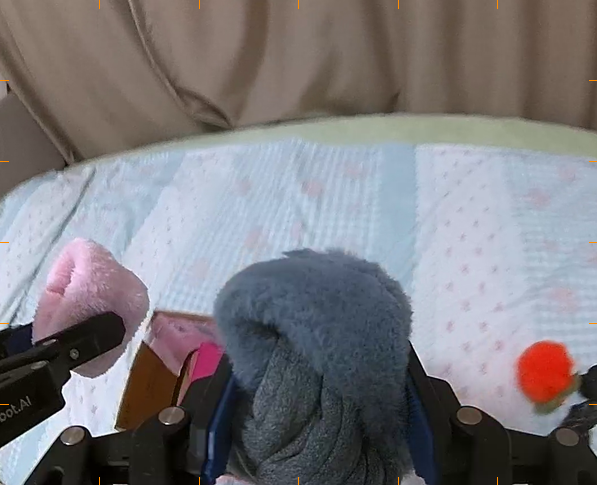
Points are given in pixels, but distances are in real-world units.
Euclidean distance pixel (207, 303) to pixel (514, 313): 0.45 m
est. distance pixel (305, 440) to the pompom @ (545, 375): 0.34 m
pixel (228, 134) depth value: 0.87 m
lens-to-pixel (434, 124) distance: 0.68 m
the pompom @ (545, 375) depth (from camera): 0.28 m
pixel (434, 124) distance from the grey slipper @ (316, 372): 0.72 m
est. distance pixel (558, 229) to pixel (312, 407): 0.54 m
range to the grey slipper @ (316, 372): 0.08 m
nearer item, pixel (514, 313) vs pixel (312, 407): pixel (312, 407)
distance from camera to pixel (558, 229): 0.43 m
